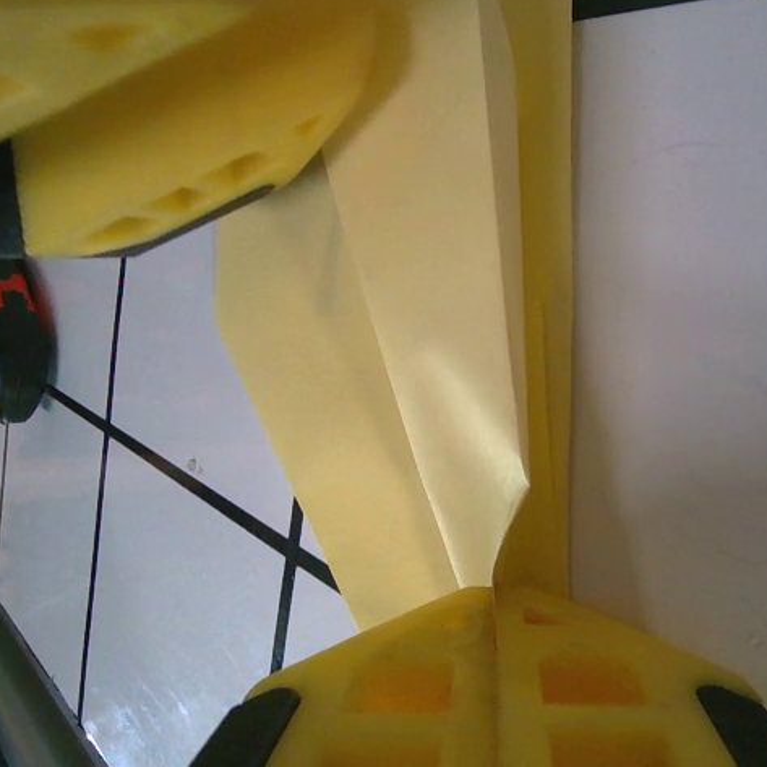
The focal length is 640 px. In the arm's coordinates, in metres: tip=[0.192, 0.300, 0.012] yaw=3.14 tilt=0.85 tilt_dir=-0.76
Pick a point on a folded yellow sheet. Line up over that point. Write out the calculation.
Folded yellow sheet: at (432, 313)
Spot straight below the gripper: (511, 614)
Error right in the image ≈ -0.004 m
Error up in the image ≈ 0.045 m
Image right, in the arm's axes = (cos(yaw), sin(yaw)) = (cos(3.14), sin(3.14)) = (-1.000, 0.002)
Image up, in the arm's axes = (-sin(yaw), cos(yaw)) = (-0.002, -1.000)
Move = error right × image right + error up × image up = -0.004 × (-1.000, 0.002) + 0.045 × (-0.002, -1.000) = (0.004, -0.045) m
Target = tip + move = (0.192, 0.300) + (0.004, -0.045) = (0.196, 0.255) m
Length of the move = √(0.004² + (-0.045)²) = 0.045 m
Already lined up (within 0.02 m)? 0.045 ≥ 0.02, so no
